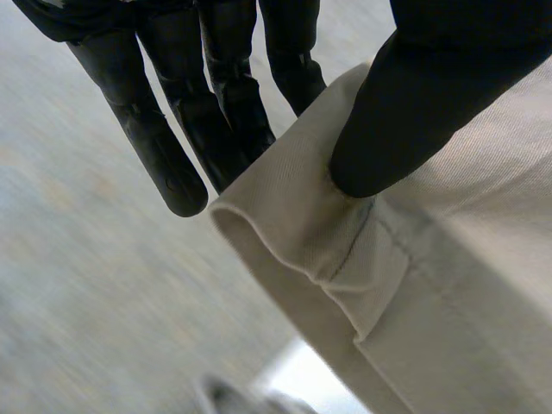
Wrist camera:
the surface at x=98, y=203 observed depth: 510mm
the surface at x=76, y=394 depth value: 495mm
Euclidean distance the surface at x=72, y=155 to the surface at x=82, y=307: 227mm
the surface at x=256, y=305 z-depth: 572mm
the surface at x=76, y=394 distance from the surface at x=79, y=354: 59mm
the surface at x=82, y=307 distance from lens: 500mm
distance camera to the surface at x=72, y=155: 501mm
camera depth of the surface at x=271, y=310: 578mm
